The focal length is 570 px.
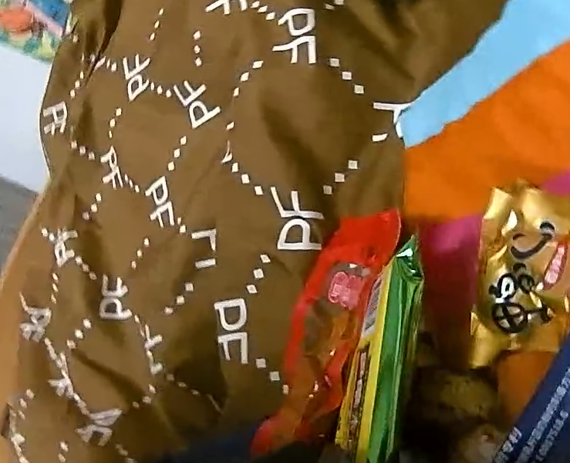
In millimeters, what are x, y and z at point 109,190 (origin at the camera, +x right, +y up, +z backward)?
(-134, 33, -423)

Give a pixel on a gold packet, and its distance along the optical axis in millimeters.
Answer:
(527,279), 160 millimeters

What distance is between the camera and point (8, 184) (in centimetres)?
126.4

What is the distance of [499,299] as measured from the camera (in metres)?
0.169

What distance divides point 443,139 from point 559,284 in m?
0.087

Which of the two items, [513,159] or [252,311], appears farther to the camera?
[252,311]

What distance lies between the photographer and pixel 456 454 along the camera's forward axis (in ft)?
0.529

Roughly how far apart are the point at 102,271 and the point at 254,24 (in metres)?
0.207

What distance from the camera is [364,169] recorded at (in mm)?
269

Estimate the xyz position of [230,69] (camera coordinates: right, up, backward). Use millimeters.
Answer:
(-33, 94, -320)

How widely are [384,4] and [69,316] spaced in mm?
296

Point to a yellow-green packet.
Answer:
[384, 341]

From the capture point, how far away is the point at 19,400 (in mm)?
383

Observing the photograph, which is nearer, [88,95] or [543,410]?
[543,410]

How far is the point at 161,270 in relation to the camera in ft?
1.148

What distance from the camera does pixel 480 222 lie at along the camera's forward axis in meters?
0.194

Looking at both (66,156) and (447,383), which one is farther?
(66,156)

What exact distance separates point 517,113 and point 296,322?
5.15 inches

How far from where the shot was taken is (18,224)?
1.432 m
